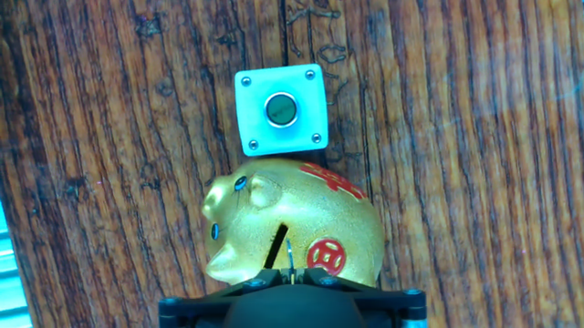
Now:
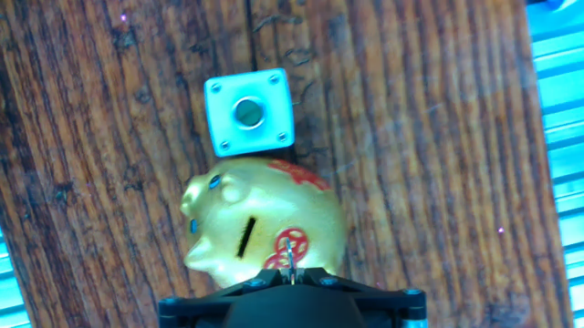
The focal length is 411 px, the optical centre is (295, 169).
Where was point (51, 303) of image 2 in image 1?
[56, 307]
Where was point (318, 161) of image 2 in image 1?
[350, 167]
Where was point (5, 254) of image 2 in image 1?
[10, 251]
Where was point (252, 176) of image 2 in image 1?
[283, 179]
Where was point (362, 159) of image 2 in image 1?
[398, 167]
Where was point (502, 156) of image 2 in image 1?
[552, 170]
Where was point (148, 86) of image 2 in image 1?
[171, 77]
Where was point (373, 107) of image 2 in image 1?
[413, 110]
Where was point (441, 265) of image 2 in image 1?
[481, 287]
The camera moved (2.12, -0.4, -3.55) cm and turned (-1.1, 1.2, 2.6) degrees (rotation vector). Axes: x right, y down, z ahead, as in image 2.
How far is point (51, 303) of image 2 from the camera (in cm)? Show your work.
Same point in image 1: (56, 307)
Lens distortion: small
Without the rotation = (56, 307) rotated by (1.1, -1.2, -2.6) degrees = (52, 311)
Disparity in y = 311 - 303 = 8 px, too small to triangulate
Depth by eye ≈ 46.6 cm
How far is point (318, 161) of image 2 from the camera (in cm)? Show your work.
Same point in image 1: (350, 167)
Lens distortion: small
Without the rotation = (350, 167) rotated by (1.1, -1.2, -2.6) degrees = (341, 157)
Disparity in x = 341 - 318 = 23 px
Pixels from centre = 341 - 295 = 46 px
Depth = (focal length × move right - pixels from centre × move ahead) / disparity = (411 × 2.12 - 46 × (-3.55)) / 23 = (871.32 - (-163.3)) / 23 = 1034.62 / 23 = 45.0 cm
